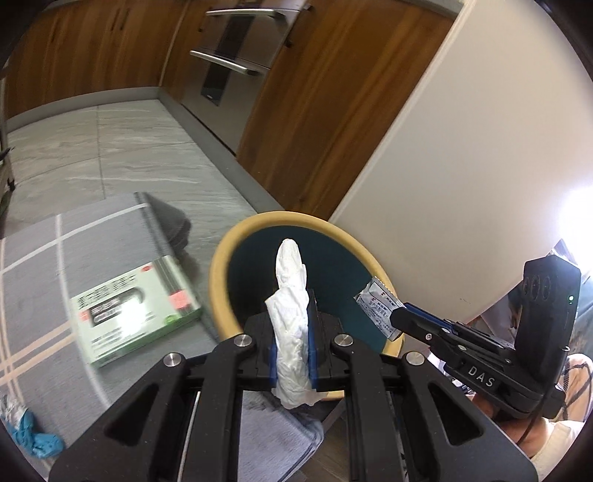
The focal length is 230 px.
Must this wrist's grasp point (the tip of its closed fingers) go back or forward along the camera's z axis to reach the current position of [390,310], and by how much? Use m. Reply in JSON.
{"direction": "forward", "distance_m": 0.046}

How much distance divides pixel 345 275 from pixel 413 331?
223mm

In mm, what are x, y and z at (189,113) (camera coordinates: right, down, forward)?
(-484, -607, 856)

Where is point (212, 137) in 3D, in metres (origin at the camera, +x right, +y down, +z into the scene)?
(-0.316, -0.412, 0.781)

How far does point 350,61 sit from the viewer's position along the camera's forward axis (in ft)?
1.194

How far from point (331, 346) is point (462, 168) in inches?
11.75

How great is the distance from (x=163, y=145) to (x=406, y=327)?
1.009 metres

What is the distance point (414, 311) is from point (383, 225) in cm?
19.6

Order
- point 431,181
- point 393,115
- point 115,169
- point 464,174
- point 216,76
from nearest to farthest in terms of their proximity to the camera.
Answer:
1. point 464,174
2. point 431,181
3. point 393,115
4. point 115,169
5. point 216,76

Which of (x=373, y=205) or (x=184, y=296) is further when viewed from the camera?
(x=373, y=205)

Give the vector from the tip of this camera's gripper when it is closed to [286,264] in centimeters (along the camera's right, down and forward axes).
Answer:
(-0.3, -2.3, -0.5)

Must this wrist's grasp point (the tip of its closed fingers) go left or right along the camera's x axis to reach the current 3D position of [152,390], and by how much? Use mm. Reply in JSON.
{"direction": "left", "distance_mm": 45}

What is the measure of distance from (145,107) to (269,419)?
5.026 feet

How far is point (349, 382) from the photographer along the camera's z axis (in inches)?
2.43

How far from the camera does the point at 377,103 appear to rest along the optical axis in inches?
14.53

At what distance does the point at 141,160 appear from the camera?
66.4 cm

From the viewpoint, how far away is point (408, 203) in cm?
30.2

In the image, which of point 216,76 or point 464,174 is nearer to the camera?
point 464,174

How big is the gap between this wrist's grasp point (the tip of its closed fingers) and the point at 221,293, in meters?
0.099

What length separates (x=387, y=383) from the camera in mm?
64

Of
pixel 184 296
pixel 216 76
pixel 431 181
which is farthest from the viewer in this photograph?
pixel 216 76

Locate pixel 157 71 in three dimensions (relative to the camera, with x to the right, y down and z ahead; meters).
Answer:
(-0.869, -1.102, 0.943)

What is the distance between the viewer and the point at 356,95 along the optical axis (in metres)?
0.389

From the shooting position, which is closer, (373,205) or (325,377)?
(325,377)

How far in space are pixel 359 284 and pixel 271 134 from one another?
1.498 feet

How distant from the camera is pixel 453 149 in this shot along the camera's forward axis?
0.760 ft

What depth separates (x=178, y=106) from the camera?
3.037ft
